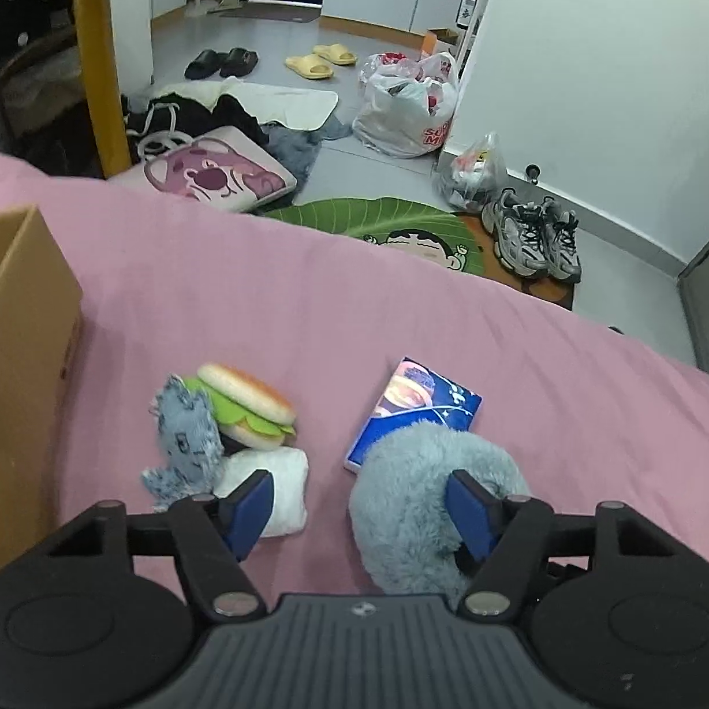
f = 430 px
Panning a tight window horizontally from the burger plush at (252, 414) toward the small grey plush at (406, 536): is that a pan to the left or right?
Right

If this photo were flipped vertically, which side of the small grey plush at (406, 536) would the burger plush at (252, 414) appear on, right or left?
Left

